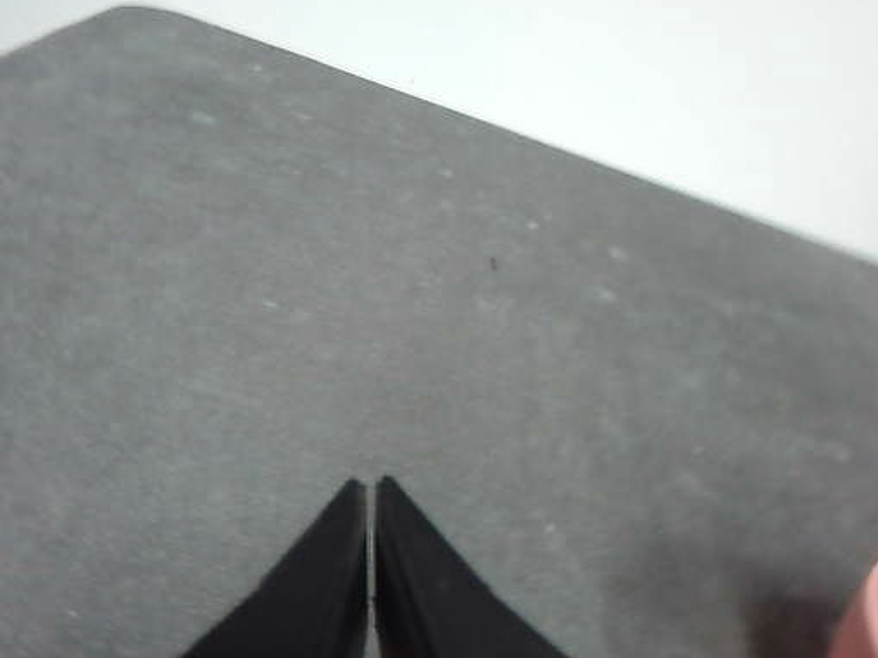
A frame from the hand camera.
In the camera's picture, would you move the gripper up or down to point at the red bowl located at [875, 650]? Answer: down
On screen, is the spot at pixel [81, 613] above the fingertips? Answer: No.
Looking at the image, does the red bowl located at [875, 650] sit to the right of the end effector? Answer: Yes.
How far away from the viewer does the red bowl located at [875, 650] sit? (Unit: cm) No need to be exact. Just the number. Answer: 23
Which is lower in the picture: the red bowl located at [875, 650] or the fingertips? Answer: The red bowl located at [875, 650].
